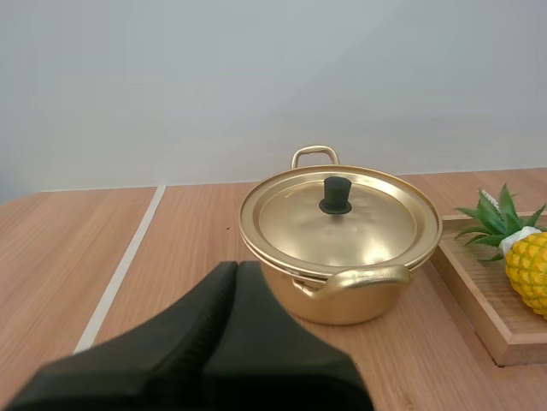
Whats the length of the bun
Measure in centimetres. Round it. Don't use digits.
not visible

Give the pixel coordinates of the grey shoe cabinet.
not in this picture

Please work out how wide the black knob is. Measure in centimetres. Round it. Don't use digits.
two centimetres

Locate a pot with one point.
(341, 248)

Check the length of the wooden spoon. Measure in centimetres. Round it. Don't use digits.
not in the image

